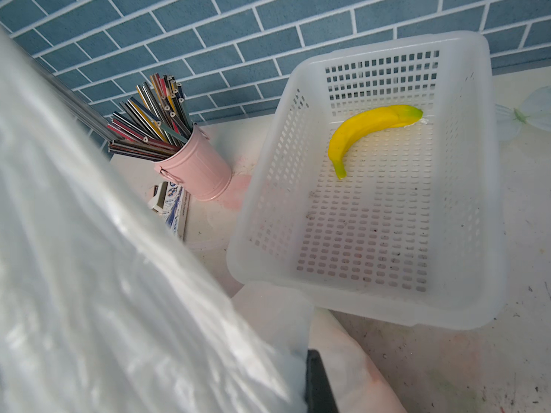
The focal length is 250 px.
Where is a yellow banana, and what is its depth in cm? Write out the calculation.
Position in the image: (367, 128)
Endpoints: (330, 160), (403, 105)
Size in the image = √((403 - 330)² + (160 - 105)²) = 91 px
Real size ≈ 13.9 cm
Depth = focal length · real size / size in the image = 250 · 13.9 / 91 = 38.2 cm
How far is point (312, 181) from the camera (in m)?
0.41
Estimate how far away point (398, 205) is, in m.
0.36
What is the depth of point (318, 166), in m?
0.43
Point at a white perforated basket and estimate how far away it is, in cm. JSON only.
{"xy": [496, 180], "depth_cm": 23.5}
